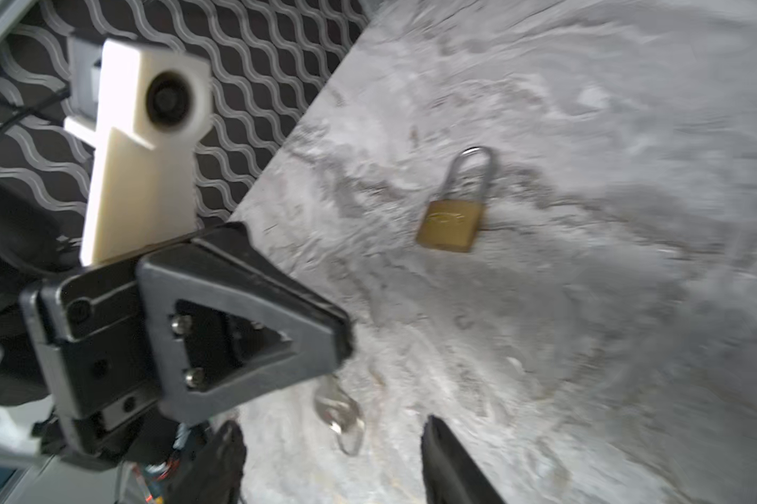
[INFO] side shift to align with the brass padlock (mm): right 119
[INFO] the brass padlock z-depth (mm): 343
